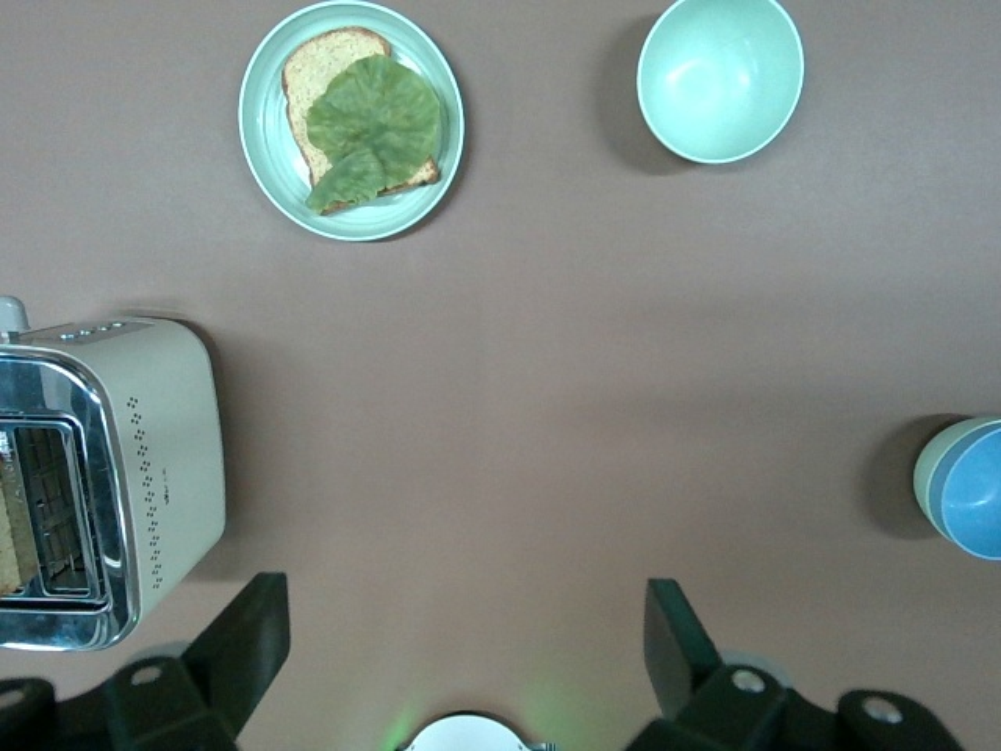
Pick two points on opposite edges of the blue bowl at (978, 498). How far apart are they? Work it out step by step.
True span ≈ 11.7 cm
Opposite edges: (957, 423), (957, 545)
Span in the image = 545 − 423 = 122 px
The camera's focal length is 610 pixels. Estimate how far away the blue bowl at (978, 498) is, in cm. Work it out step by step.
Depth = focal length × true span ÷ span in the image = 610 × 11.7 ÷ 122 = 58.5 cm
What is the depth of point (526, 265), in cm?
58.0
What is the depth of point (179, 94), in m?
0.549
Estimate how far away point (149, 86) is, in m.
0.547
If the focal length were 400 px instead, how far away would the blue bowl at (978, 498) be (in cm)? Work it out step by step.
Depth = focal length × true span ÷ span in the image = 400 × 11.7 ÷ 122 = 38.4 cm
